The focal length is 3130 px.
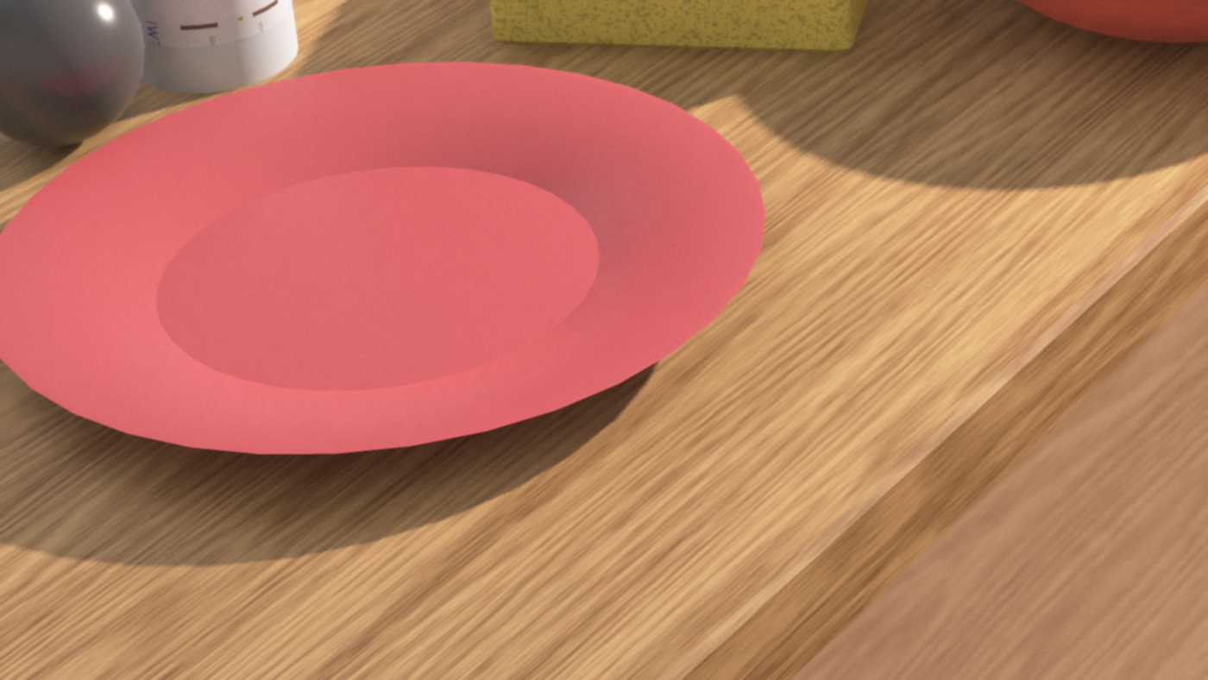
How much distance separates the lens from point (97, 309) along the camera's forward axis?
79.6 centimetres

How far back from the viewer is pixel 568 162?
848 mm

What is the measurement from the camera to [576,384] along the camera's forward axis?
2.427 feet

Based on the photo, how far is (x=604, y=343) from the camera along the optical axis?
2.488 ft

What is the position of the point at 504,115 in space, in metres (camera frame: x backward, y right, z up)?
(-0.869, -0.028, 0.062)

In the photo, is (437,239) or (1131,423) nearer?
(437,239)

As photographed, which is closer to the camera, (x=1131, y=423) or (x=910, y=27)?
(x=910, y=27)

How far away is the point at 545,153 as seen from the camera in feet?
2.801

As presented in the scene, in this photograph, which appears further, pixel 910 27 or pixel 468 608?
pixel 910 27

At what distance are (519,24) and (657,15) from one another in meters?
0.043

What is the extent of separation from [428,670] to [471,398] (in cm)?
9.1

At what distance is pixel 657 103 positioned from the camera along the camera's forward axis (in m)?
0.860

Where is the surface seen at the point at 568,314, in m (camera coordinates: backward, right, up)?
(-0.787, -0.009, 0.006)

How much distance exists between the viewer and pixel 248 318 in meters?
0.798

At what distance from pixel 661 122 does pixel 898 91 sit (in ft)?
0.253

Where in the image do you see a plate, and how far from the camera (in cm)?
[374, 257], 82.0 cm

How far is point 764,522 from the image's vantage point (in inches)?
27.90

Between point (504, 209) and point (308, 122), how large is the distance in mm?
72
